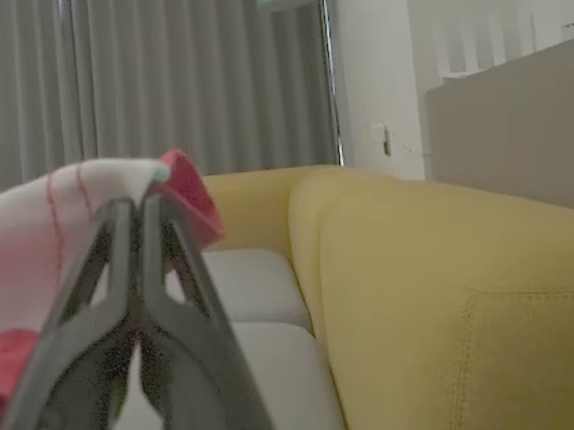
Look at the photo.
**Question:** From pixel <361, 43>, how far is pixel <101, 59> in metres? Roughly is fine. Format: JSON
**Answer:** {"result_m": 1.8}

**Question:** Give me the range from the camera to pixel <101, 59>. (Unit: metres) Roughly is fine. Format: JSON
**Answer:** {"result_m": 3.8}

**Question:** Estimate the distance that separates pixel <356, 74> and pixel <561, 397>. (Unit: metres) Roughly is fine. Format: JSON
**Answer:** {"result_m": 2.5}

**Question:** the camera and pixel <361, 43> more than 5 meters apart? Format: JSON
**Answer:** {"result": false}

